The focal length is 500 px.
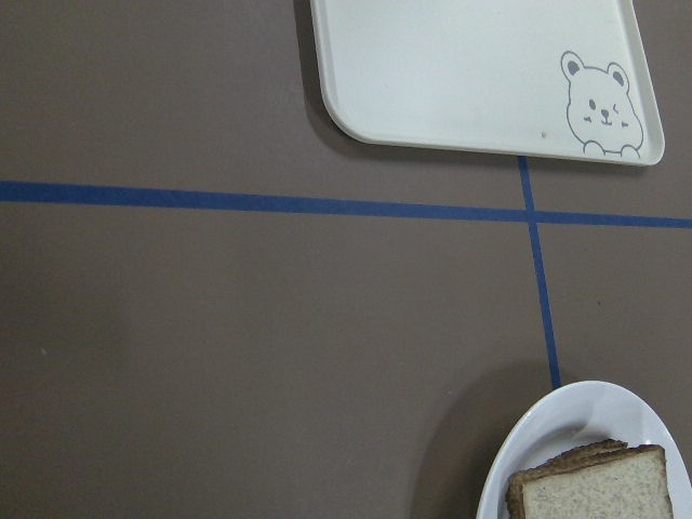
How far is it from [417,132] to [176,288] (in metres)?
0.191

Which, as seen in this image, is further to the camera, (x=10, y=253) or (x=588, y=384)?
(x=588, y=384)

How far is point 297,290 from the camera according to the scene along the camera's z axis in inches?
11.36

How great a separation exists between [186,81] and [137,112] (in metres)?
0.034

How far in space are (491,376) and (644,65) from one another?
36.2 centimetres

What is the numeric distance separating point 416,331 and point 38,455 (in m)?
0.211

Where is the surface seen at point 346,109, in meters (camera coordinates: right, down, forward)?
(0.000, -0.098, 0.321)

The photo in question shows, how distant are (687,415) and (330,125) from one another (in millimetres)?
399

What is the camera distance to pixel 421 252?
334 mm

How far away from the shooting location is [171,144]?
0.269 metres

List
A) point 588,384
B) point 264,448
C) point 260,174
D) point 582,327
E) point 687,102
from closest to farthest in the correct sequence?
1. point 264,448
2. point 260,174
3. point 588,384
4. point 582,327
5. point 687,102

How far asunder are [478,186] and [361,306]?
136mm

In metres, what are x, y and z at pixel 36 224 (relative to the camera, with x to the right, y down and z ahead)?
(-0.145, -0.018, 0.234)

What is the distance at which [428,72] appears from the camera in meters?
0.361

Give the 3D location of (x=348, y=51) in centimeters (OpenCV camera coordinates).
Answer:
(0.1, -13.9, 33.1)

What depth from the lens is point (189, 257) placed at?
26.4cm

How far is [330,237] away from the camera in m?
0.304

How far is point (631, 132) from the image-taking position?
0.468 meters

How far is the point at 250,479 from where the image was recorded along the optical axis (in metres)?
0.259

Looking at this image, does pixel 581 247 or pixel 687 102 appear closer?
pixel 581 247

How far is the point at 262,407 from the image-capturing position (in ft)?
0.879

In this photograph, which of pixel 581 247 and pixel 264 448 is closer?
pixel 264 448

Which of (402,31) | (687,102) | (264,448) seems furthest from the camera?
(687,102)
